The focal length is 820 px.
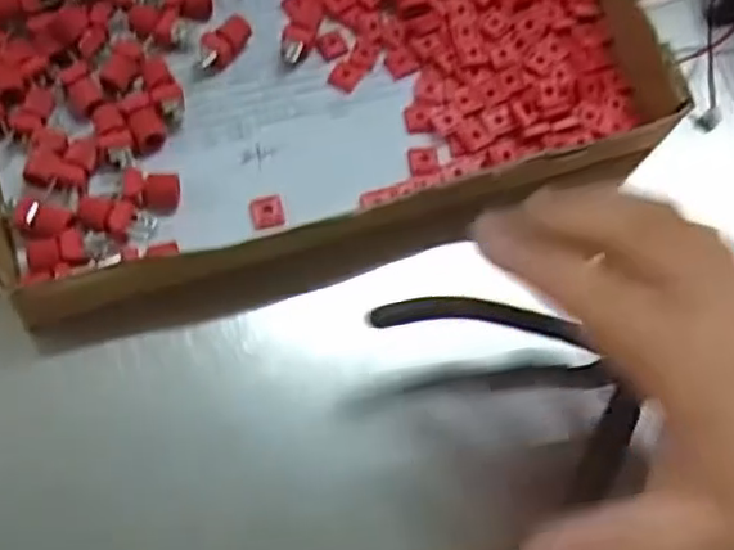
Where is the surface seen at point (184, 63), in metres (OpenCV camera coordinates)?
(-0.087, -0.101, 0.386)

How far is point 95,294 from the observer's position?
32.0 cm

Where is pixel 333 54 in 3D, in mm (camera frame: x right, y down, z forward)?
(-17, -107, 402)

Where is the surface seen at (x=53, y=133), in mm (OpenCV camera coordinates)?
(-138, -63, 349)

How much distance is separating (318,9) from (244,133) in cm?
7.7

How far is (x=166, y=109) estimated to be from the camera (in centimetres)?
36.6

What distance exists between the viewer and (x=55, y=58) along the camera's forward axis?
0.369 m

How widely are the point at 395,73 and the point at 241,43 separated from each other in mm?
76

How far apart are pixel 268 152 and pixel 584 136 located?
0.146 meters

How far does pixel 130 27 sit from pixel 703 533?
31.8 cm

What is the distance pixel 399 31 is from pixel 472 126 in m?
0.064

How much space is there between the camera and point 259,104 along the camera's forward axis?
0.387 metres

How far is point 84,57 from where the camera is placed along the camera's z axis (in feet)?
1.222

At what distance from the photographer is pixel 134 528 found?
1.796 feet

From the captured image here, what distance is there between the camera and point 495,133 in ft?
1.274

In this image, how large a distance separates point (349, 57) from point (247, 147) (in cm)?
7.1

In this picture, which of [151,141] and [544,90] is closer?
[151,141]

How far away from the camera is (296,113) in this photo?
38.9 cm

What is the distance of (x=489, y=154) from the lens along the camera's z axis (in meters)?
0.385

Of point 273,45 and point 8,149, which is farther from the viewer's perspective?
point 273,45
